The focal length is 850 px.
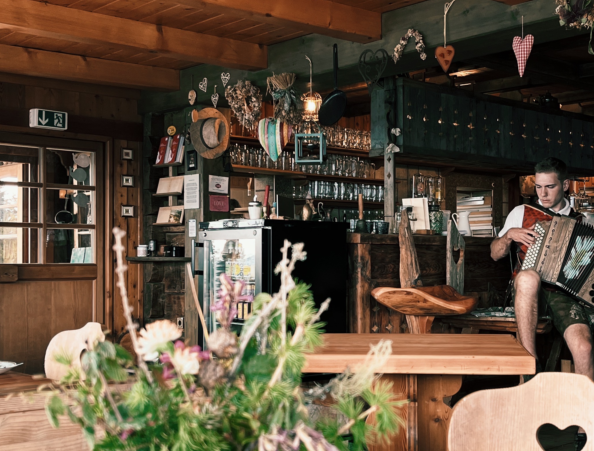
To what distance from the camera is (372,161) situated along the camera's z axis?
929cm

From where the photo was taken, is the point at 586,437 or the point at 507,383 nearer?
the point at 586,437

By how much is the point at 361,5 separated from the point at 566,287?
7.30ft

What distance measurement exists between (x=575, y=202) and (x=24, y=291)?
5039 millimetres

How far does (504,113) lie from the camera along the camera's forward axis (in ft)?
26.2

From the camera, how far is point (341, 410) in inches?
32.7

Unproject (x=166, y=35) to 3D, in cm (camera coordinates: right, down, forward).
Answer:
(-94, -137, 623)

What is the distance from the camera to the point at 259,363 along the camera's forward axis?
789mm

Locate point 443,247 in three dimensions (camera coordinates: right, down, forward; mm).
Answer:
(1014, 154, 5852)

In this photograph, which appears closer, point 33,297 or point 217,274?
point 217,274

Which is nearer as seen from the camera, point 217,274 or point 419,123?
point 217,274

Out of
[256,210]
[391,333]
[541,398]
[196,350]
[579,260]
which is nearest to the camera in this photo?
[196,350]

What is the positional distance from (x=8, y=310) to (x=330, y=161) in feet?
11.2

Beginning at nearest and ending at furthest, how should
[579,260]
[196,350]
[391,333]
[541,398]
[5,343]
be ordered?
[196,350] → [541,398] → [391,333] → [579,260] → [5,343]

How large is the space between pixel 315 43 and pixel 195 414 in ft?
18.8

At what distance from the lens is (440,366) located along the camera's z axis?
259 cm

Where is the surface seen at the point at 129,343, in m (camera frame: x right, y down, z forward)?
(-1.16, 0.83, 5.98)

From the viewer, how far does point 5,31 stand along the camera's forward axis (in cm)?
640

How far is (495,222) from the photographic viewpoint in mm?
9858

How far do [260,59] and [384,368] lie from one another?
14.3ft

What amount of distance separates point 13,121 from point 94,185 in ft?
3.17

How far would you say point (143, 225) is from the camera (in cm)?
825

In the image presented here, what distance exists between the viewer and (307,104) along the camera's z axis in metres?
6.42
